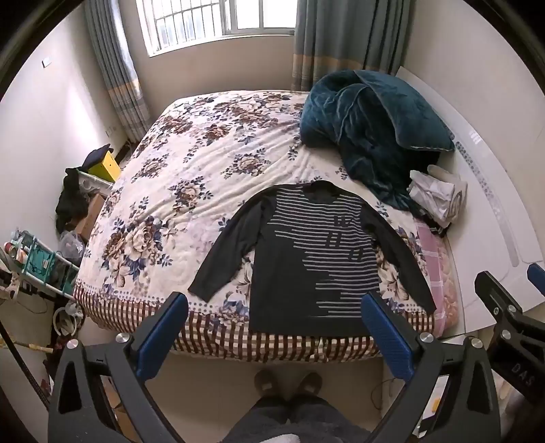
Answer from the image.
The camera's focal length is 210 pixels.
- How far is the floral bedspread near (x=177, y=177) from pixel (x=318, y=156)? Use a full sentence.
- The actual distance between the floral bedspread near (x=177, y=177) and pixel (x=318, y=156) is close to 709 mm.
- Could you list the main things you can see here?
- I can see a bed with a floral cover, a long-sleeved shirt, curtains, a window, a folded dark teal blanket and part of someone's legs and shoes.
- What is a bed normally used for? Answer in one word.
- Sleeping
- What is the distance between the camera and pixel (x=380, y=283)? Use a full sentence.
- The picture puts pixel (x=380, y=283) at a depth of 673 mm.
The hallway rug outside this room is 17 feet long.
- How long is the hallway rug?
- The hallway rug is 17 feet long.
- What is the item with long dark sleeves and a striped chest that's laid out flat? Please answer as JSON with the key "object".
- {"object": "shirt"}
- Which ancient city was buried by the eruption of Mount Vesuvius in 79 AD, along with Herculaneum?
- Pompeii was buried along with Herculaneum by the eruption of Mount Vesuvius in 79 AD.
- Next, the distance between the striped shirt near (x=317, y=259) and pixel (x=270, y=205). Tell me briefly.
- Straight-line distance, the striped shirt near (x=317, y=259) to pixel (x=270, y=205): 286 mm.
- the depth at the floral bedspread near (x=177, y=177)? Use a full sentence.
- The picture puts the floral bedspread near (x=177, y=177) at a depth of 907 mm.
